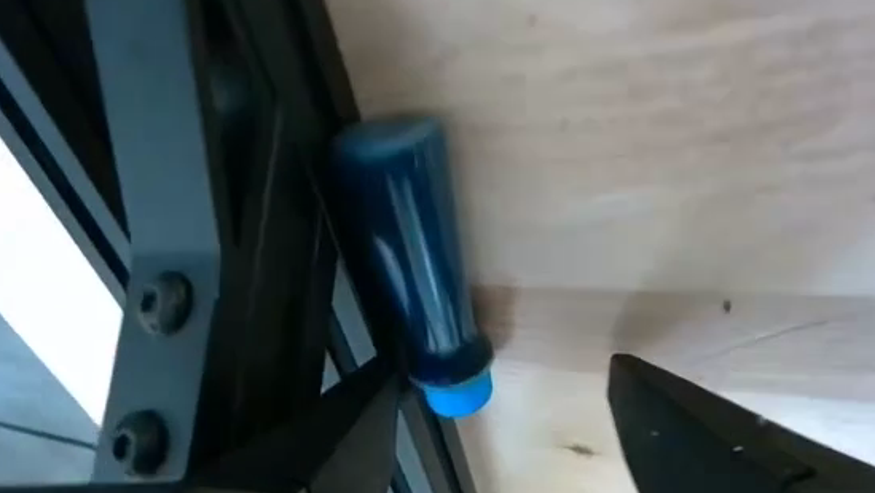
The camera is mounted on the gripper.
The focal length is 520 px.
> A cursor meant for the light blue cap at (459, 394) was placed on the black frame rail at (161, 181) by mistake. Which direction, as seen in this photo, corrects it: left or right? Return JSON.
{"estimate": "right"}
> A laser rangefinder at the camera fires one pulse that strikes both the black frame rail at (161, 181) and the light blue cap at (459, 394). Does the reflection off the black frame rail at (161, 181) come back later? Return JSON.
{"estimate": "no"}
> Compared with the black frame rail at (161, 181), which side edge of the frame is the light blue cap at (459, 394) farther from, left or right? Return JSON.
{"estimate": "left"}
